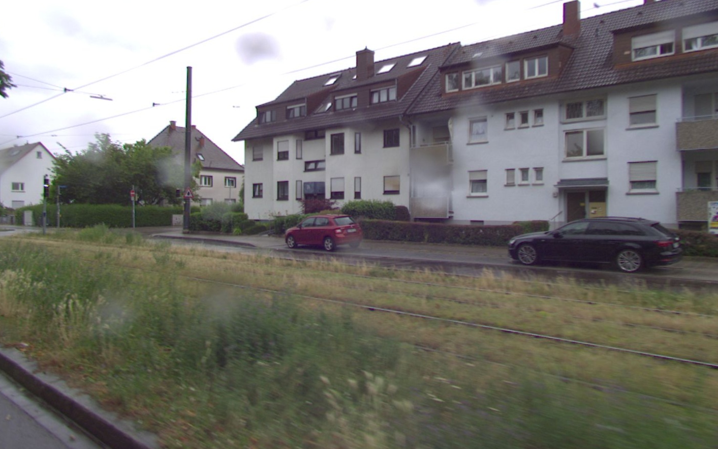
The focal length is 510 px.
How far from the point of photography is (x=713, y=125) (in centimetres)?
1950

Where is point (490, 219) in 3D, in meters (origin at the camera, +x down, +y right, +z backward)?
(-0.26, 6.74, -26.19)

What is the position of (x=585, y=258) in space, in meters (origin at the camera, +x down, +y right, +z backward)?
(0.91, 6.39, -14.46)

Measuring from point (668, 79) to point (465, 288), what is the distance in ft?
51.1

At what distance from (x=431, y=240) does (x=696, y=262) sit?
988cm

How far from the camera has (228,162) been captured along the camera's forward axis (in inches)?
2715

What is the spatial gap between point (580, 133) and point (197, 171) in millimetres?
43223

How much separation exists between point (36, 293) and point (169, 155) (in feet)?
170

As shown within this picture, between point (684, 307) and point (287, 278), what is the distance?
7.73 meters

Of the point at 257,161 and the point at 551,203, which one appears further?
the point at 257,161

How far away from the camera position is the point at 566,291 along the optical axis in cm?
983

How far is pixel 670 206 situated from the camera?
21.0 meters

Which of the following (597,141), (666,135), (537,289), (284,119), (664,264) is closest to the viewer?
(537,289)

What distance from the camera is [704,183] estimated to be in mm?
21710

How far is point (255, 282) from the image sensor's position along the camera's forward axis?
37.2 ft

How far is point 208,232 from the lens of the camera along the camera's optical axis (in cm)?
3408

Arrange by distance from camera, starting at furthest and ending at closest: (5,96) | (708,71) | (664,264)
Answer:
(708,71) → (664,264) → (5,96)

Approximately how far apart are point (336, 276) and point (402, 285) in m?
2.06

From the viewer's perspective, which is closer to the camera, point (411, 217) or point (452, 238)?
point (452, 238)

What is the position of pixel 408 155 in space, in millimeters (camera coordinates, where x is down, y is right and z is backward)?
(-3906, 2894, -29383)

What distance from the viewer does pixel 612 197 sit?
22392 mm

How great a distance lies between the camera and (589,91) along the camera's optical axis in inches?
901
